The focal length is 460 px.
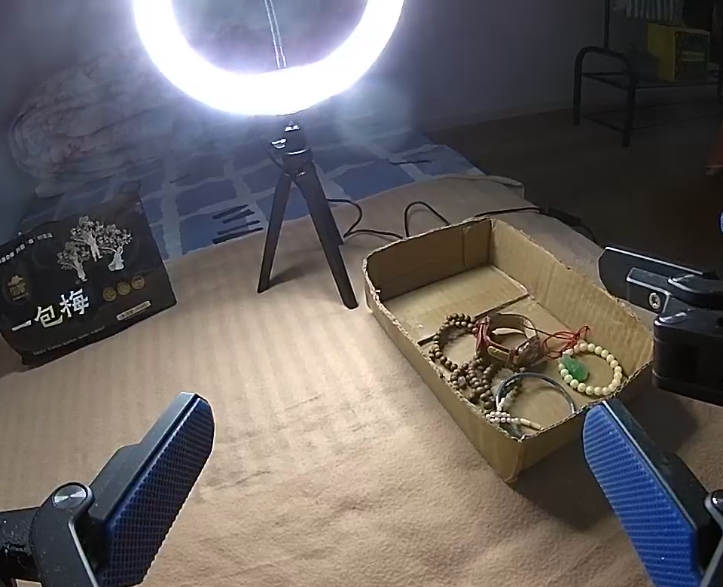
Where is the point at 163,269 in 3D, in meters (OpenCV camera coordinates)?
(-0.243, -0.028, 0.533)

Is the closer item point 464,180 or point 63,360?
point 63,360

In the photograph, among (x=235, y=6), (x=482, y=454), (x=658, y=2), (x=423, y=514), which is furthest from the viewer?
(x=658, y=2)

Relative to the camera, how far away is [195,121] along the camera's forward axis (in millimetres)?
1101

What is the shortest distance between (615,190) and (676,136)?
0.791 m

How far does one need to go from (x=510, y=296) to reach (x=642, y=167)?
142.0 cm

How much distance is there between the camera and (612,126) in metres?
1.734

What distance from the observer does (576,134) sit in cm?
176.6

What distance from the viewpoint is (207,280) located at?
0.594 meters

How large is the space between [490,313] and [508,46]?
5.898ft

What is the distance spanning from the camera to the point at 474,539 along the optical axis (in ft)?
0.950

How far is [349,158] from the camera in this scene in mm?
913

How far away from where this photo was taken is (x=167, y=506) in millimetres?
90

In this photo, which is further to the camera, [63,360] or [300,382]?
[63,360]

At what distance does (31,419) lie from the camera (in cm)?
41.3

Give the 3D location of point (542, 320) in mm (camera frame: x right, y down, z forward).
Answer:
(184, 29, 449)

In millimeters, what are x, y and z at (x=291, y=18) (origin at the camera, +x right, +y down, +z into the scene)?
(-71, -263, 387)

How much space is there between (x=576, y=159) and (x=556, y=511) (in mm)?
1582

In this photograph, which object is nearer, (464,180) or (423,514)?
(423,514)

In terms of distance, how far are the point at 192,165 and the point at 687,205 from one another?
4.896ft

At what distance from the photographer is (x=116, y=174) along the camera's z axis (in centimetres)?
106.2

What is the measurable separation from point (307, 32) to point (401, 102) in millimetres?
1526

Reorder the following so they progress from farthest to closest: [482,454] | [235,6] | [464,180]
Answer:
[464,180]
[235,6]
[482,454]
